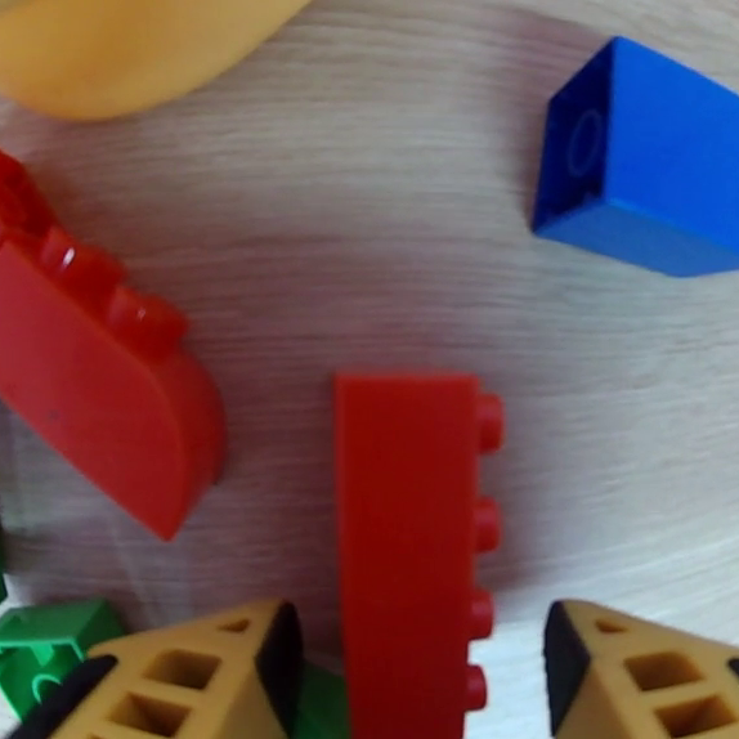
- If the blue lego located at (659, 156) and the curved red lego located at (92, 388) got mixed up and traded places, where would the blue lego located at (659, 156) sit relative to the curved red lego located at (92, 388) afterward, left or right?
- left
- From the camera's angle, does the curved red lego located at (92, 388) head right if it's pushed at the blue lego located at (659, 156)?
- yes
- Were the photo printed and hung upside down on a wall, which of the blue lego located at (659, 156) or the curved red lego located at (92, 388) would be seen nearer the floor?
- the blue lego
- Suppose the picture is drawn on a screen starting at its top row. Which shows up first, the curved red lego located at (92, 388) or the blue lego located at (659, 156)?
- the blue lego
